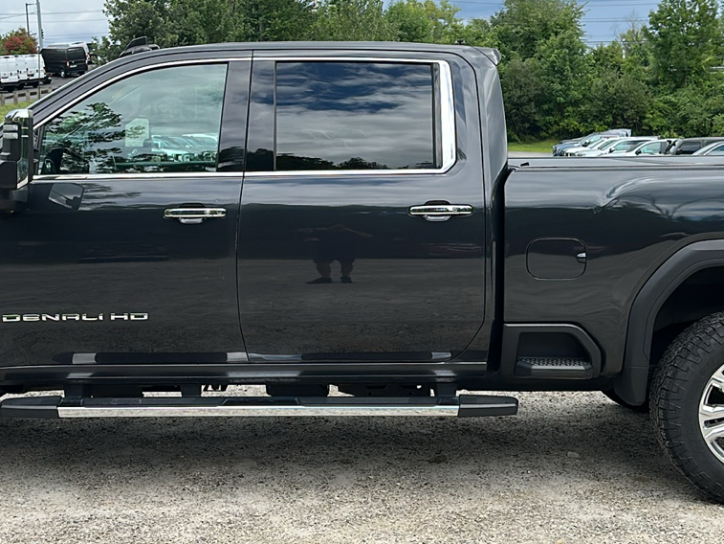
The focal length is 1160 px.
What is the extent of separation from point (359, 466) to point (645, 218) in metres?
1.88

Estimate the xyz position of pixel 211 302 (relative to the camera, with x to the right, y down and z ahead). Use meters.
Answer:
(-0.65, 0.13, 5.02)

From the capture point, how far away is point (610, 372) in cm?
511

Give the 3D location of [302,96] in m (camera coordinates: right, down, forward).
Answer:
(-0.27, -0.79, 5.16)

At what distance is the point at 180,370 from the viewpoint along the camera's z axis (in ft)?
16.8

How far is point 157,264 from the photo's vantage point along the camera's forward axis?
4.99 metres

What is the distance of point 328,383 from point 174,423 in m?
1.86

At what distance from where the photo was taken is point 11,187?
4841mm

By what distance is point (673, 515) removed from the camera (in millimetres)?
5022

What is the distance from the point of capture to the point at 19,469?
18.7ft

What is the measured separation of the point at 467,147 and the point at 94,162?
5.42ft

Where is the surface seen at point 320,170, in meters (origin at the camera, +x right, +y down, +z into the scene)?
(-0.18, -0.45, 5.08)

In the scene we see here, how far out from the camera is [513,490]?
17.6 ft

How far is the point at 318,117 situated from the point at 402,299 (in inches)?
35.3

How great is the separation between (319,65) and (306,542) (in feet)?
6.82

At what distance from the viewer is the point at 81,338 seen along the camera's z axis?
508 cm

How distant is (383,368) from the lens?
202 inches

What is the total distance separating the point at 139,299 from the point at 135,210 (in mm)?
387
